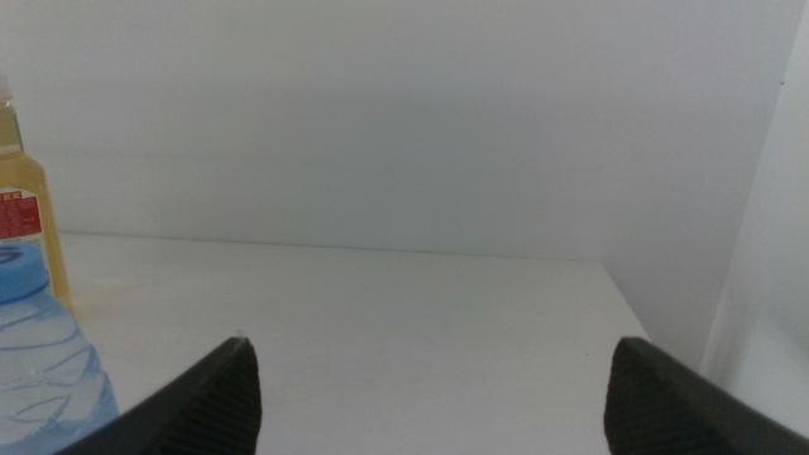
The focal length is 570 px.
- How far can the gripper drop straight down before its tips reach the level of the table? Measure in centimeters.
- 18.9 cm
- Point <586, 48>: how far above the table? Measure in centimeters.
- 23.3 cm
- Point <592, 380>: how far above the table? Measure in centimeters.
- 0.0 cm
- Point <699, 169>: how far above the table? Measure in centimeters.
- 11.5 cm
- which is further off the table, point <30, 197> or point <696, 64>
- point <696, 64>
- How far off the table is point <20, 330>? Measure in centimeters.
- 13.6 cm
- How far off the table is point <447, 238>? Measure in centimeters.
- 1.5 cm
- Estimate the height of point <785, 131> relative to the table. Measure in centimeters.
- 16.6 cm
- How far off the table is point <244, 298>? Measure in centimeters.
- 0.0 cm
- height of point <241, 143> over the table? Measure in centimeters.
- 11.5 cm
